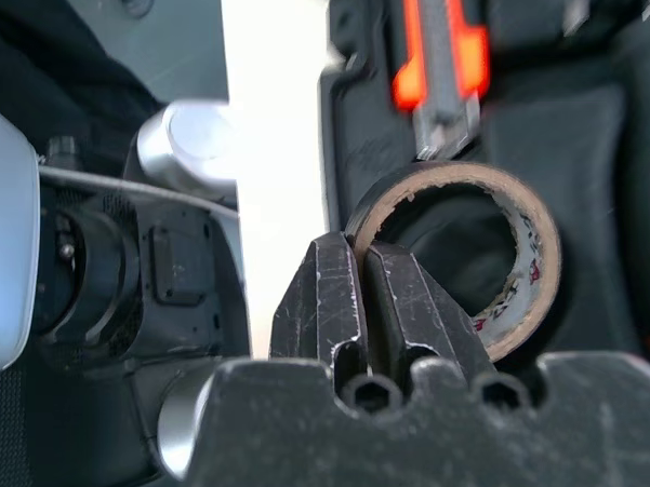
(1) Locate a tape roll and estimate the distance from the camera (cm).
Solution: (471, 251), 11 cm
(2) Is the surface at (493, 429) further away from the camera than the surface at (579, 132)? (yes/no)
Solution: no
